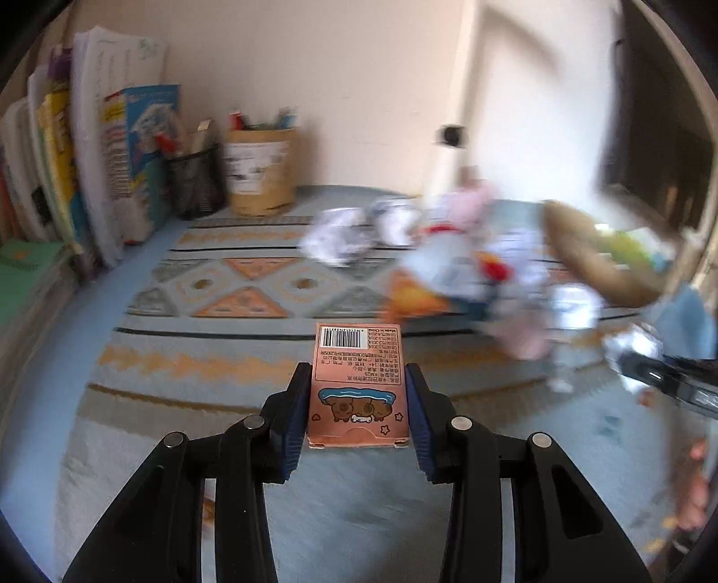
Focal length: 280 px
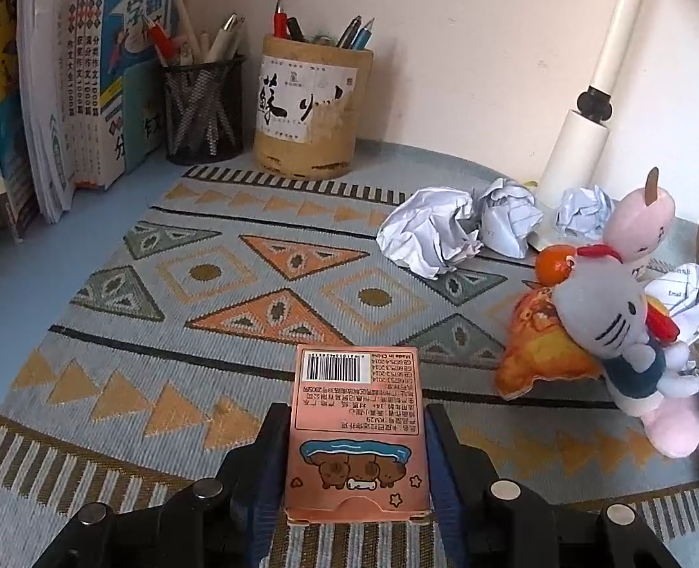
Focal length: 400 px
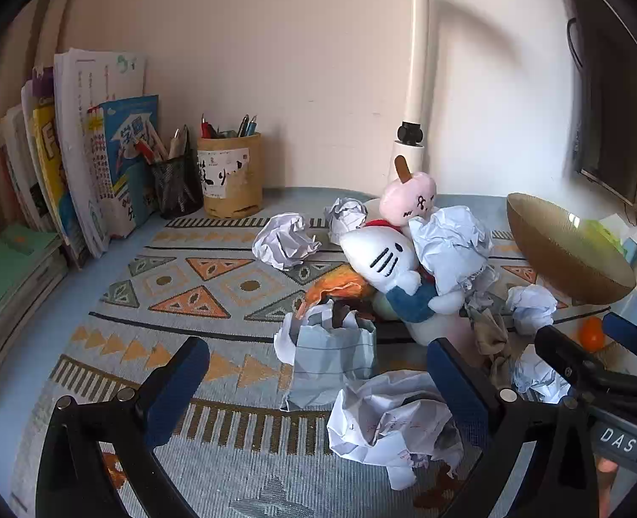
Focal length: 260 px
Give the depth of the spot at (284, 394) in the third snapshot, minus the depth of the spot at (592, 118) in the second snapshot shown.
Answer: -139 mm
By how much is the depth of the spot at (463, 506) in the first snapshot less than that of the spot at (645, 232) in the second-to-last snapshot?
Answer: 117 mm
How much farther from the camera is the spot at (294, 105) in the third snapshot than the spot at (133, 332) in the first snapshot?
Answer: 176 mm
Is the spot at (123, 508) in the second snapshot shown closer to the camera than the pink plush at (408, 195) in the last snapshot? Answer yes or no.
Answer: yes
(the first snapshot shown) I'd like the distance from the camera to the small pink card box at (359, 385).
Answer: 99 mm
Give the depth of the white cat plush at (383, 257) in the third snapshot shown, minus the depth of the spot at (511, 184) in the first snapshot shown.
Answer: -268 mm
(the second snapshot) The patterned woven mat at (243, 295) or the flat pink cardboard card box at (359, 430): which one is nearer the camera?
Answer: the flat pink cardboard card box
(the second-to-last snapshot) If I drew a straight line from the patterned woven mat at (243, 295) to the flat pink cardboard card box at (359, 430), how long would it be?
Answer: 130 mm
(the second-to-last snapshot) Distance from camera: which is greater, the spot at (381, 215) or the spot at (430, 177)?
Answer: the spot at (430, 177)
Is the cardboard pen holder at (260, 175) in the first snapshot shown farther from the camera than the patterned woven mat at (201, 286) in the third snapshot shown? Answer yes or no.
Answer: yes
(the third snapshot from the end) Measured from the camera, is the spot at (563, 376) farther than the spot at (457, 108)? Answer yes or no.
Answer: no
